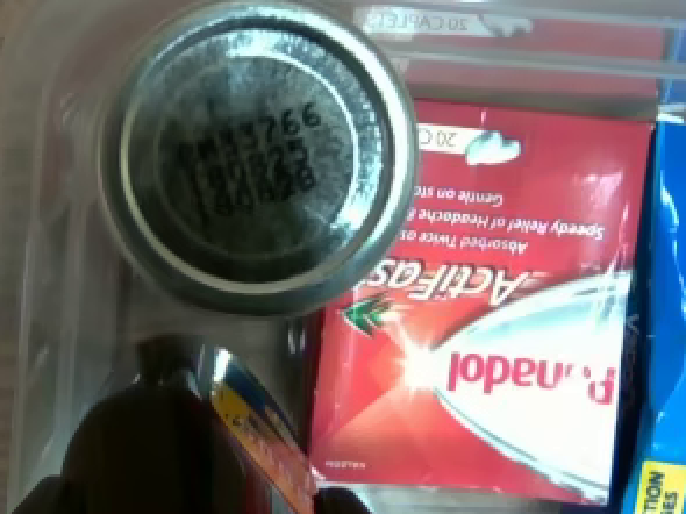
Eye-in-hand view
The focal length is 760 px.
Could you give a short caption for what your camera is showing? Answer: An upturned metal can and boxed medicine sit together in a clear plastic container.
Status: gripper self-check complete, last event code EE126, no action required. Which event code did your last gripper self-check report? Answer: The last event code reported was EE126.
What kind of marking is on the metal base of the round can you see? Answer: Black printed numbers and letters
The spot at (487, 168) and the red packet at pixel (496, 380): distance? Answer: approx. 4.7 cm
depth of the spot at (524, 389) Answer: approx. 18.0 cm
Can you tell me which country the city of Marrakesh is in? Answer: Marrakesh is in Morocco.
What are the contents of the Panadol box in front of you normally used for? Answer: They are normally used to relieve pain such as headaches.
